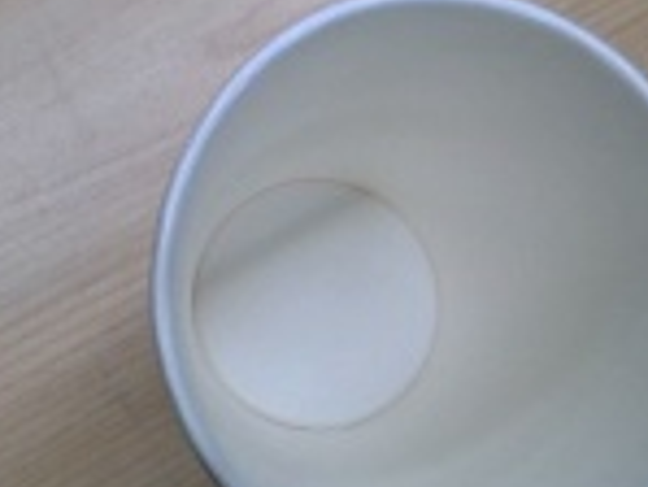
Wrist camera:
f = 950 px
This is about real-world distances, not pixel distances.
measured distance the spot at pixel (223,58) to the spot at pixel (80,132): 36 mm.
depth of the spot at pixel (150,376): 198 mm.
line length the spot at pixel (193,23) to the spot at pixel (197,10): 3 mm.
